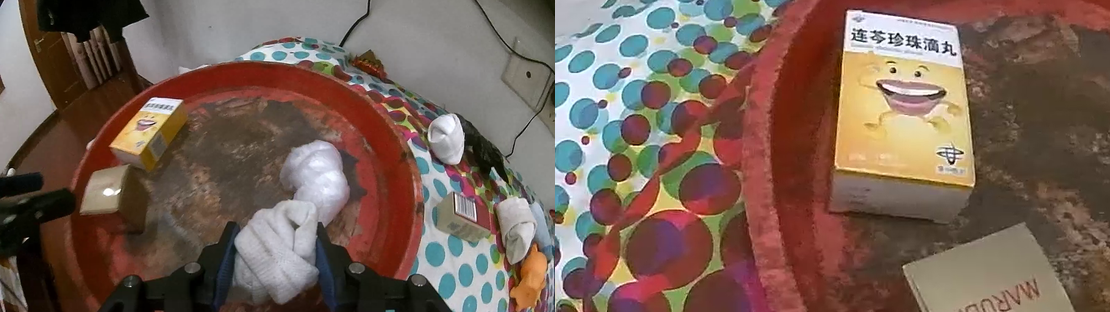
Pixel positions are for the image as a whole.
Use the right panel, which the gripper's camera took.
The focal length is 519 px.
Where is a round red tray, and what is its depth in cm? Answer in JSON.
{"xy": [771, 182], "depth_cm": 16.2}
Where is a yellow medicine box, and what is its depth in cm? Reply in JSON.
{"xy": [903, 115], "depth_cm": 18.8}
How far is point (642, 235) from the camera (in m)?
0.193
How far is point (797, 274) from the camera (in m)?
0.185
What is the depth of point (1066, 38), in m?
0.267
